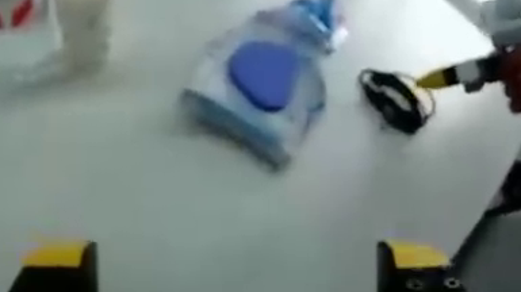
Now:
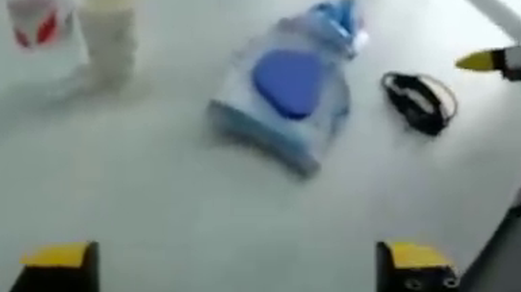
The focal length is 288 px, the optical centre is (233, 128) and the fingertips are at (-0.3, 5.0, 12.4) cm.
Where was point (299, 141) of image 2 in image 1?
[273, 134]
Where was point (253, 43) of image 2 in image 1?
[230, 34]
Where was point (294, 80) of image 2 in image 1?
[269, 72]
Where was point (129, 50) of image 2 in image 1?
[104, 37]
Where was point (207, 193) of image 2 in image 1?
[179, 184]
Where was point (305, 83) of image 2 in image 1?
[280, 76]
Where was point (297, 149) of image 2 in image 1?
[270, 142]
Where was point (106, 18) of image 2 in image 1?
[79, 3]
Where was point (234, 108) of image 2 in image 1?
[209, 99]
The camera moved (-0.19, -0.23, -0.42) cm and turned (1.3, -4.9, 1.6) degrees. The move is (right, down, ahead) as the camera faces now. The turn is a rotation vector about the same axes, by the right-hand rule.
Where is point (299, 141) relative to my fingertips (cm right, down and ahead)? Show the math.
Match in image 1: (273, 134)
Lens distortion: small
Corrected for the turn = (273, 134) rotated by (-1.3, 4.9, -1.6) degrees = (299, 139)
Disparity in y = 139 - 141 = -2 px, too small to triangulate
Estimated depth ≈ 23.4 cm
Right of the camera = (x - centre x) * depth / focal length = (299 - 233) * 23.4 / 288 = 5.4 cm
Down from the camera = (y - centre y) * depth / focal length = (141 - 128) * 23.4 / 288 = 1.1 cm
Offset = (right, down, depth) - fingertips = (5.4, 1.1, 23.4) - (-0.3, 5.0, 12.4) = (5.7, -3.9, 11.0) cm
Between the fingers? no
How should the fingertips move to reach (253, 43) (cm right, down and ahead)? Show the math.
Match in image 1: (230, 34)
Lens distortion: small
Corrected for the turn = (230, 34) rotated by (-1.3, 4.9, -1.6) degrees = (252, 41)
Disparity in y = 41 - 43 = -2 px, too small to triangulate
Estimated depth ≈ 31.3 cm
Right of the camera ≈ 2.2 cm
Down from the camera ≈ -9.4 cm
Offset = (right, down, depth) - fingertips = (2.2, -9.4, 31.3) - (-0.3, 5.0, 12.4) = (2.5, -14.4, 18.9) cm
Between the fingers? no
